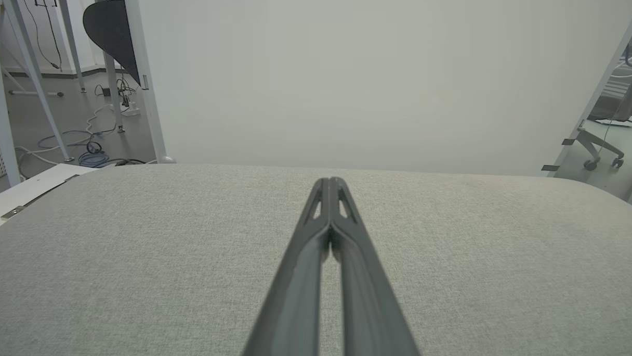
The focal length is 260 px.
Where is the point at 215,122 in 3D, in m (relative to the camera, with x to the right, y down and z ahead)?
(-0.258, -0.143, 0.645)

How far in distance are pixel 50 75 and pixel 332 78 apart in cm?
292.9

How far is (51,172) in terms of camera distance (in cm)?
71.4

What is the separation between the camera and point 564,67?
1.988 feet

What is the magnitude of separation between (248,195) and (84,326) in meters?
0.21

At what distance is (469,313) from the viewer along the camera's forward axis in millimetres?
233

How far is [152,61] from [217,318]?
1.955 ft

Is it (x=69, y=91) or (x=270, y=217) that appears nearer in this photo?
(x=270, y=217)

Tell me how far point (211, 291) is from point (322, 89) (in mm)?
506

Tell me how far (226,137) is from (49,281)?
485 mm

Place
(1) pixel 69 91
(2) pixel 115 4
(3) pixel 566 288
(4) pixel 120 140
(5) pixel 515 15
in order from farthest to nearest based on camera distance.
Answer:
(1) pixel 69 91 > (4) pixel 120 140 > (2) pixel 115 4 > (5) pixel 515 15 > (3) pixel 566 288

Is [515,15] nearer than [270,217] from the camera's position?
No

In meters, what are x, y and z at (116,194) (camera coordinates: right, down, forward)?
(-0.279, 0.023, 0.350)

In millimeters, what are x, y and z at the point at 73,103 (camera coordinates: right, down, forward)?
(-1706, -519, 1705)

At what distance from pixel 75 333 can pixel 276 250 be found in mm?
176

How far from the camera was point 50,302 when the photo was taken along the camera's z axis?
212 millimetres

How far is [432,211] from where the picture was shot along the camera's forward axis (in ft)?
1.19

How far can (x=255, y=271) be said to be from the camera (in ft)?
0.83

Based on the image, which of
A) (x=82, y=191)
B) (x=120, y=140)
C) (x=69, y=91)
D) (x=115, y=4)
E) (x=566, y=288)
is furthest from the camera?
(x=69, y=91)

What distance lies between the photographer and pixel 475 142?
27.93 inches

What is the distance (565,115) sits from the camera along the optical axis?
2.231 ft

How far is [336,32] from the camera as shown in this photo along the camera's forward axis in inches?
21.42
